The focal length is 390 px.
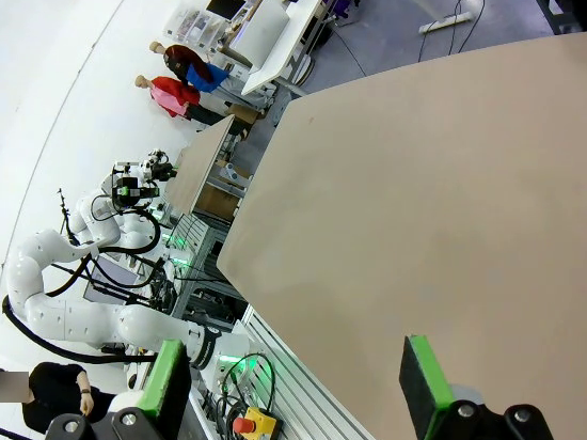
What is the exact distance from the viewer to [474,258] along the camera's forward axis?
43.0 cm

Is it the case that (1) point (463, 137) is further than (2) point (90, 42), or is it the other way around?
(2) point (90, 42)

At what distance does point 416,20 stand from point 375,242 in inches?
100.06

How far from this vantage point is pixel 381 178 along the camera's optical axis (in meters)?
0.657

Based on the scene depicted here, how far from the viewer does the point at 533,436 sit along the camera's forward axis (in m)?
0.081

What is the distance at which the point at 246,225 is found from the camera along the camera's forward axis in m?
1.123

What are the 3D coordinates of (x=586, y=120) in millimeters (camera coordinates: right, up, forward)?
(341, 121, 350)

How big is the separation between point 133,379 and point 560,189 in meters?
2.355

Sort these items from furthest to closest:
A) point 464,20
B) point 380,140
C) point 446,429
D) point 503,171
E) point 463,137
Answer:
1. point 464,20
2. point 380,140
3. point 463,137
4. point 503,171
5. point 446,429

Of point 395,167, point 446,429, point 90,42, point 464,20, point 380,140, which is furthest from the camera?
point 90,42

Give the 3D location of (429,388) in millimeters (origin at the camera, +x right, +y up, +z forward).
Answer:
(43, -52, 109)

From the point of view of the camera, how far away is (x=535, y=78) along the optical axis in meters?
0.436

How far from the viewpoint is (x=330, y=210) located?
0.756 m

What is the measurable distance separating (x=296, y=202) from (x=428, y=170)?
0.394 metres

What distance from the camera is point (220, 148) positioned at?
6.683 ft

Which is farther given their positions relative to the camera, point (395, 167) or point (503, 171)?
point (395, 167)

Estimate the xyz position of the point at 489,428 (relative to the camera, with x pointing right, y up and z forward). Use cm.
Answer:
(5.9, -6.2, 9.4)

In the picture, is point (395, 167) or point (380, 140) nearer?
point (395, 167)

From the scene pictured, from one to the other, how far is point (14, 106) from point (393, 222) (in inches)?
205.95

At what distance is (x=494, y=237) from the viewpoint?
1.363 ft

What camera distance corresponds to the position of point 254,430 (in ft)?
2.571

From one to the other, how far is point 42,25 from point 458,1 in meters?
4.827

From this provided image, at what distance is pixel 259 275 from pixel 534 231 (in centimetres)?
65.0
